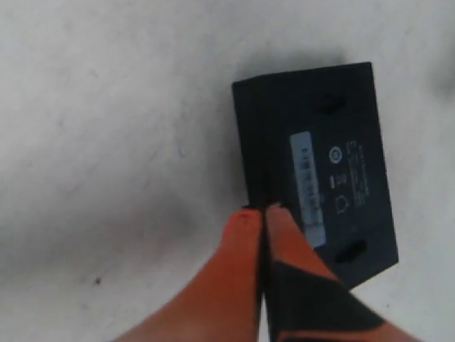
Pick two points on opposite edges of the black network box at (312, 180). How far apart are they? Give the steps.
Physical size ≈ 5.5 cm
Endpoints: (248, 190), (385, 171)
Size in pixels = √((385 − 248)² + (190 − 171)²) = 138 px
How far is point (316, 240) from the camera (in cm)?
13.5
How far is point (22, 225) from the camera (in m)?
0.111
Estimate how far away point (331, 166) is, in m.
0.140
